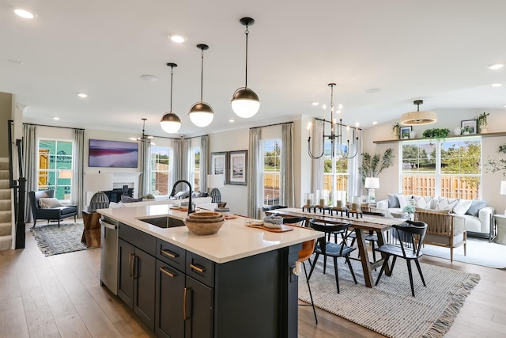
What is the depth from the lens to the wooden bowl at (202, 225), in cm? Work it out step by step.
Opposite edges: (184, 223), (224, 222)
Real span across the view ≈ 30.2 cm
Span in the image = √((224 - 184)² + (223 - 222)²) = 40 px
Focal length ≈ 280 px
Distance from the camera = focal length × real span / span in the image = 280 × 30.2 / 40 = 211.4 cm
